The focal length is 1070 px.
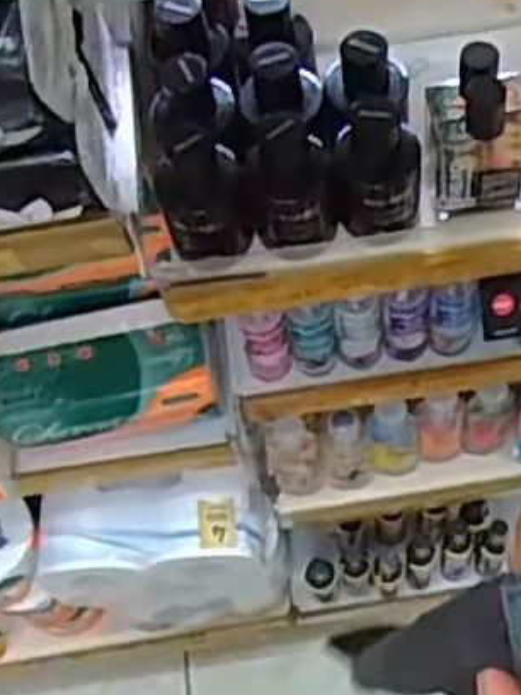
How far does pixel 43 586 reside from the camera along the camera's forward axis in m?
1.03

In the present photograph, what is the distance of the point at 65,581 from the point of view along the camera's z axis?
3.369 ft

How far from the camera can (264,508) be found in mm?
1044

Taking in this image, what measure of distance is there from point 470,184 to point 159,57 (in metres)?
0.21

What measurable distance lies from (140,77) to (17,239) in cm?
14.1

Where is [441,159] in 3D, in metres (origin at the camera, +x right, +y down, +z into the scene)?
(0.105, -0.109, 0.608)

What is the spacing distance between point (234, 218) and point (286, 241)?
34 mm

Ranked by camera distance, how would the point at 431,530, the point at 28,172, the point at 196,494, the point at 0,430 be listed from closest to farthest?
the point at 28,172, the point at 0,430, the point at 196,494, the point at 431,530

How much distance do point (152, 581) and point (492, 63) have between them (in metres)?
0.64

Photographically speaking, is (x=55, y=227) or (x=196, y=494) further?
(x=196, y=494)

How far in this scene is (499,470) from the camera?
41.35 inches

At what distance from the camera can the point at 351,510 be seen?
106.1 cm

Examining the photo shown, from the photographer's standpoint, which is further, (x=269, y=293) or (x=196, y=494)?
(x=196, y=494)

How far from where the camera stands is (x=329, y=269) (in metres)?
0.65

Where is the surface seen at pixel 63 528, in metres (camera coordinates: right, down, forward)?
(-0.179, 0.166, 1.014)

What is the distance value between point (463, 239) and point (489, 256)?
2.1cm

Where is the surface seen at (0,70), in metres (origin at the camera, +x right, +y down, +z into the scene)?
(-0.109, -0.117, 0.460)

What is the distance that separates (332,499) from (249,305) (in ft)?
1.45

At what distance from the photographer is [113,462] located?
3.074 feet

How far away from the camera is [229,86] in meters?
0.65

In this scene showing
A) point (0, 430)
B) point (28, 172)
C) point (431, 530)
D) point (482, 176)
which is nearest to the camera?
point (28, 172)

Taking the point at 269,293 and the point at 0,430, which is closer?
the point at 269,293

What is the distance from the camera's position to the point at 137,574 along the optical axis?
3.344ft
